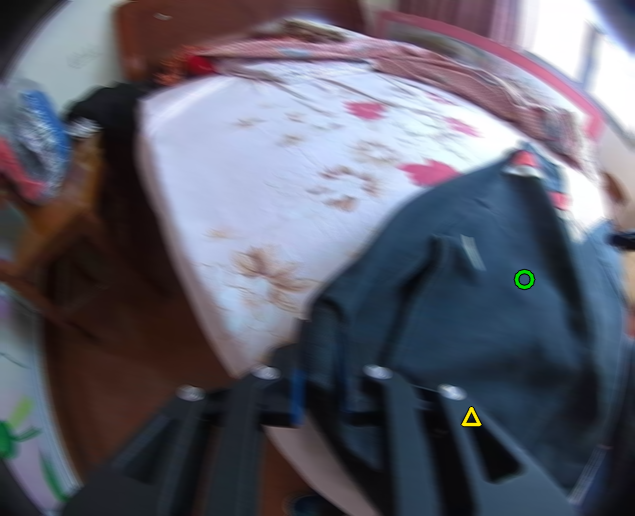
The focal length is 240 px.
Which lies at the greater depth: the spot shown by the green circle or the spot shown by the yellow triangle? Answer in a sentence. Of the spot shown by the green circle and the spot shown by the yellow triangle, the one with the larger depth is the spot shown by the green circle.
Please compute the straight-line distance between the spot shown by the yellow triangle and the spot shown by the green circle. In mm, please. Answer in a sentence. The spot shown by the yellow triangle and the spot shown by the green circle sit about 203 millimeters from each other.
